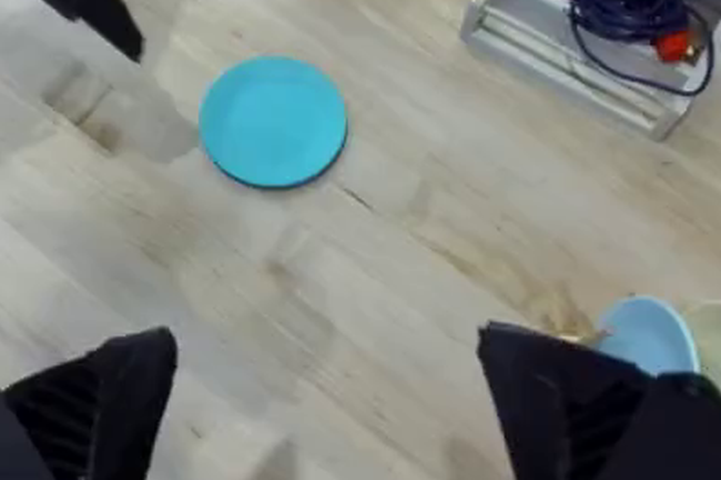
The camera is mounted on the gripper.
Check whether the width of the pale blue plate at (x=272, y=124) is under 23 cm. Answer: yes
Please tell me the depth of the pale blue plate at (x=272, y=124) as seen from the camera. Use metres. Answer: Around 0.526 m.
